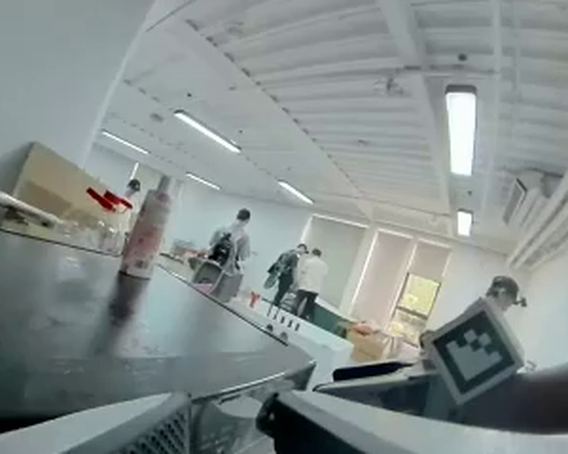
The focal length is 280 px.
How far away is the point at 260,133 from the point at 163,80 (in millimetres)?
1517

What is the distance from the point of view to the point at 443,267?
13.824 feet

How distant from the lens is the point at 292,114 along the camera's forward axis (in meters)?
3.384

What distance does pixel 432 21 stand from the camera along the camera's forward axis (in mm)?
1552

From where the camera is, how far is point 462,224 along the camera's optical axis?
3.839 metres

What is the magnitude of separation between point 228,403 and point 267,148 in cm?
458.6

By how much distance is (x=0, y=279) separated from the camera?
0.770ft

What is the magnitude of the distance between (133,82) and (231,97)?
148.1cm

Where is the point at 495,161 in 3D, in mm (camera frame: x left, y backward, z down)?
(-2132, -2618, -686)

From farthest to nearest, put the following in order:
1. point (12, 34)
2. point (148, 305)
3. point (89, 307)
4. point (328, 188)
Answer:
point (328, 188)
point (12, 34)
point (148, 305)
point (89, 307)

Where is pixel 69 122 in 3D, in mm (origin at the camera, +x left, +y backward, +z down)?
(1090, -1205, -582)

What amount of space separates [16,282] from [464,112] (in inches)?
90.72

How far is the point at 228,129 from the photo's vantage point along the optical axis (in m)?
4.311

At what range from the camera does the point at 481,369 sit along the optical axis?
0.197 m

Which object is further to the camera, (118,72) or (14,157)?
(118,72)

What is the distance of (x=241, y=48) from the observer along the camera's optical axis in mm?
2383

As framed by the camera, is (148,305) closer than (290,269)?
Yes

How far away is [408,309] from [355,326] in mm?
914

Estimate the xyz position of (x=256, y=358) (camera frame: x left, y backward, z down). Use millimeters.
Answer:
(32, -343, 170)

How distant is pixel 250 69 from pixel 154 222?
2.662 metres

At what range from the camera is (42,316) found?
212 mm

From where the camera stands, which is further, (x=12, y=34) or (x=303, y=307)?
(x=303, y=307)

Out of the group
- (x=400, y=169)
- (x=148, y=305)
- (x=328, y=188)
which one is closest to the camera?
(x=148, y=305)
